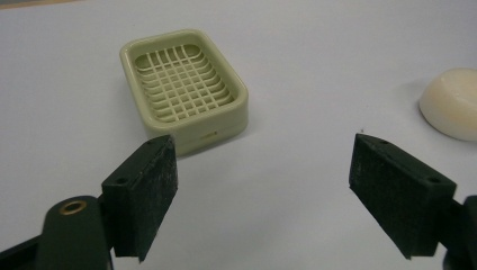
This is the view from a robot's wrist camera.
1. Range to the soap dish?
8.5 inches
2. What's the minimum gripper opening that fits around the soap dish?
3.2 inches
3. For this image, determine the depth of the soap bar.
7.9 inches
